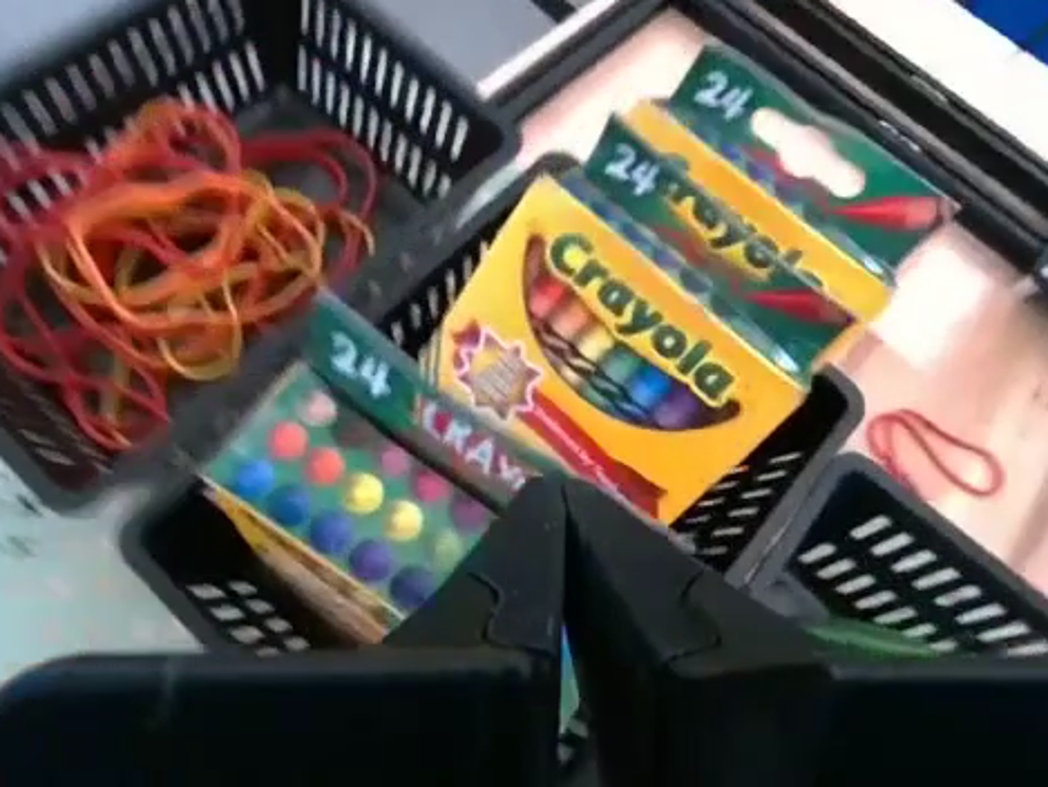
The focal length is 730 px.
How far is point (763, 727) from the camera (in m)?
0.042
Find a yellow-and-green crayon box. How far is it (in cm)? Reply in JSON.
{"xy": [586, 349], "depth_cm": 16.1}
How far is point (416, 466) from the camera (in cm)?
12.8
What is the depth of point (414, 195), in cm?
25.5
